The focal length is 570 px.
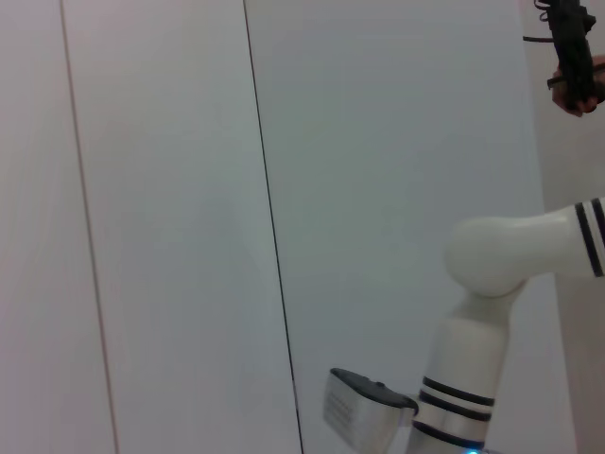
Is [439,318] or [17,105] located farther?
[439,318]

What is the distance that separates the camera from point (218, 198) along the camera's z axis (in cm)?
72.2

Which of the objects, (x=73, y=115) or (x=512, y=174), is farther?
(x=512, y=174)

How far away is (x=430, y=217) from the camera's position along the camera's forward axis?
2.740ft

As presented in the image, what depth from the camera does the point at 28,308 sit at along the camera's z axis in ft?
1.390

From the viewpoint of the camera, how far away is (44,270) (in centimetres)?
44.2

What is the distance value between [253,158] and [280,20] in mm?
231

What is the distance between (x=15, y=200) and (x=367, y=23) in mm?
612

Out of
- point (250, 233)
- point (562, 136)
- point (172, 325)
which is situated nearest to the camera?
point (172, 325)

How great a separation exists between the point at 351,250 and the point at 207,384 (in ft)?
1.035

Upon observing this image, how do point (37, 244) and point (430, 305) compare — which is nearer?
point (37, 244)

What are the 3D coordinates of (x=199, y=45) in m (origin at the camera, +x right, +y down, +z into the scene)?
(-0.121, -0.230, 0.727)

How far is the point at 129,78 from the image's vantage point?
575mm

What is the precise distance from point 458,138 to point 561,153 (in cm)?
108.0

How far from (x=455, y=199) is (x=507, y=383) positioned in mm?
267

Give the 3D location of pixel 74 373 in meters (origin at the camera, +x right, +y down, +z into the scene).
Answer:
(-0.176, 0.114, 0.459)

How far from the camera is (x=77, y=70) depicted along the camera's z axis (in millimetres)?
503

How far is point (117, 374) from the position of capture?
19.98 inches

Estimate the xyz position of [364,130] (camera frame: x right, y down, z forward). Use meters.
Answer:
(0.102, -0.147, 0.861)

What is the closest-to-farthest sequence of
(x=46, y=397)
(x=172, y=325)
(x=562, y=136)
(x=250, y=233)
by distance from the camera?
(x=46, y=397) < (x=172, y=325) < (x=250, y=233) < (x=562, y=136)

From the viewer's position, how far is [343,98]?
2.854ft

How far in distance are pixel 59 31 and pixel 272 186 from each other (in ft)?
1.449

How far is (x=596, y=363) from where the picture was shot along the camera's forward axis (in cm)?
145.6
